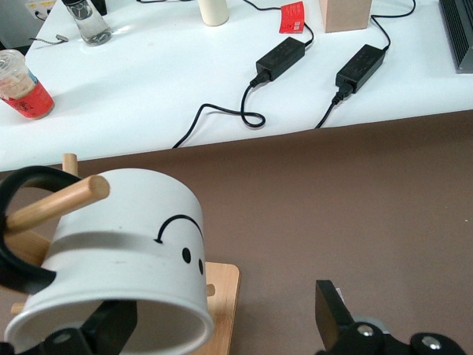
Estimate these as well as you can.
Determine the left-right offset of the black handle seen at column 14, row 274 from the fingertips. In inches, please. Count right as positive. -3.5
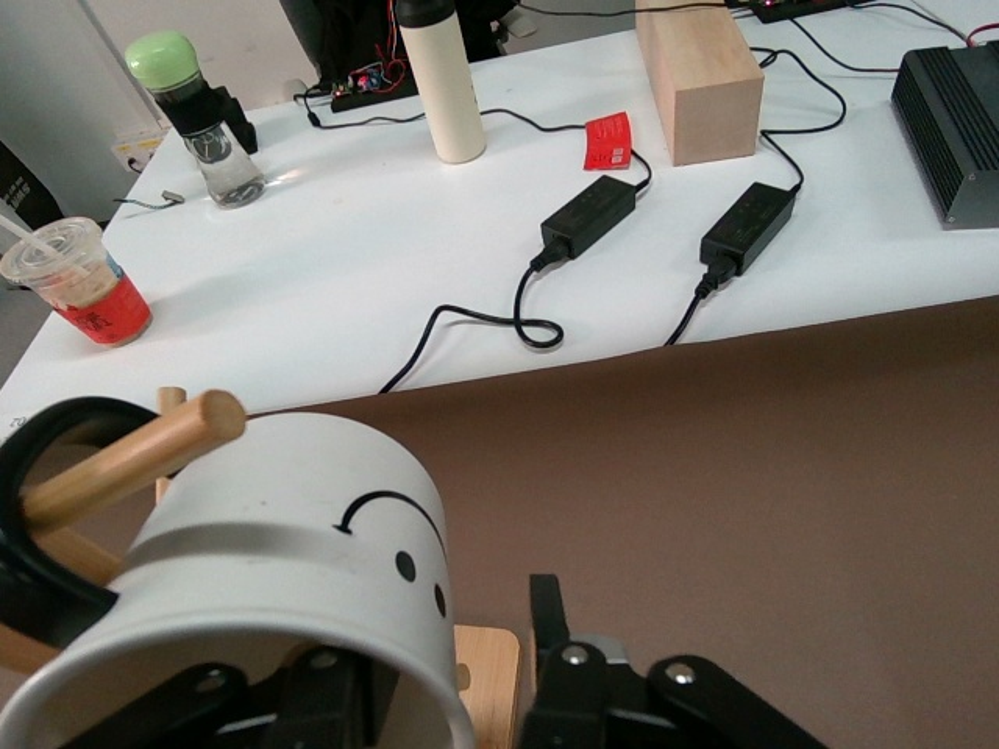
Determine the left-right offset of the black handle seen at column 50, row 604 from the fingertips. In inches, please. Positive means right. -2.9
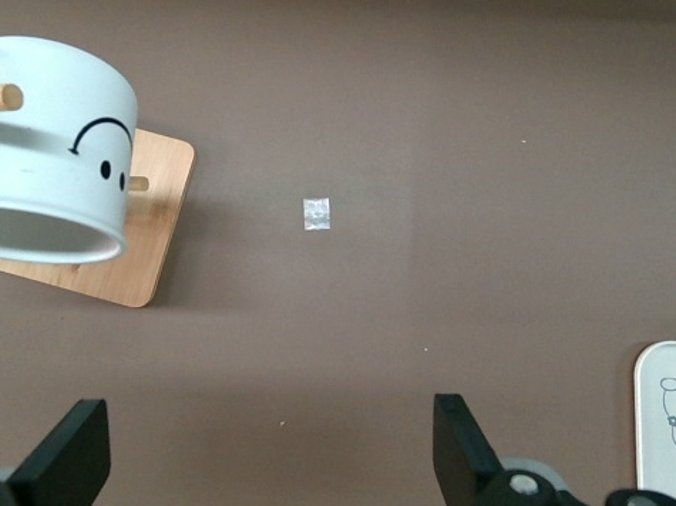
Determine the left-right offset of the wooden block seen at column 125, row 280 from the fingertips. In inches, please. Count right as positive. -6.2
